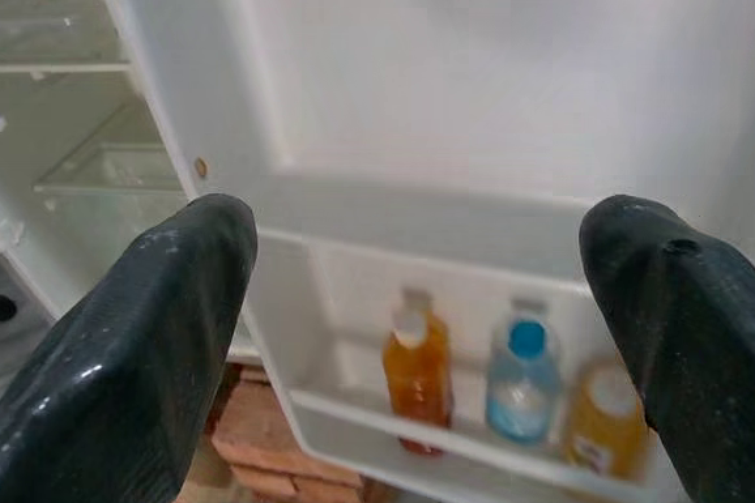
**Could you tell me whether the orange bottle @ (x=418, y=373) would fit into a gap 12 centimetres wide? Answer in JSON.**
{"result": true}

**How far off is the yellow bottle @ (x=608, y=421) from whoever took this picture (centimetres)? Answer in JSON.**
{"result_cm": 42.5}

**At what distance from the camera does the orange bottle @ (x=418, y=373) appear (centimetres)? Answer in JSON.**
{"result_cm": 48.5}

